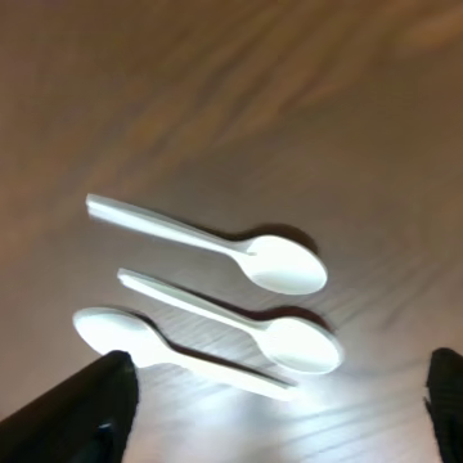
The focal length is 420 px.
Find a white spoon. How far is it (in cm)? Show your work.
Position in the image: (113, 329)
Edge pixels: (74, 319), (292, 397)
Size in pixels = √((292 − 74)² + (397 − 319)²) = 232 px
Physical size ≈ 17.2 cm
Distance from the camera = focal length × physical size / size in pixels = 420 × 17.2 / 232 = 31.1 cm
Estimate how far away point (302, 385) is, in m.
0.32
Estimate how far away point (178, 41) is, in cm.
25.7
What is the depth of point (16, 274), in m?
0.28
